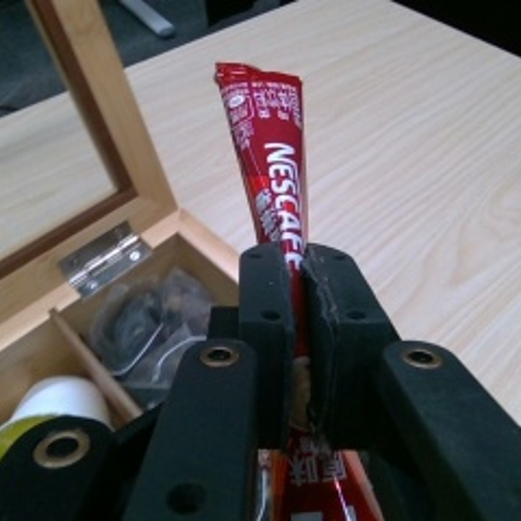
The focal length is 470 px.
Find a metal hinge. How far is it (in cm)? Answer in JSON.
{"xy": [116, 252], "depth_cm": 22.3}
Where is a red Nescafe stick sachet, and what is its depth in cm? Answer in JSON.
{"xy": [320, 480], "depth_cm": 8.7}
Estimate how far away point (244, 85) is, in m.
0.134
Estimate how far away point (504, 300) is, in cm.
30.1
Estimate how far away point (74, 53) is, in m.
0.191
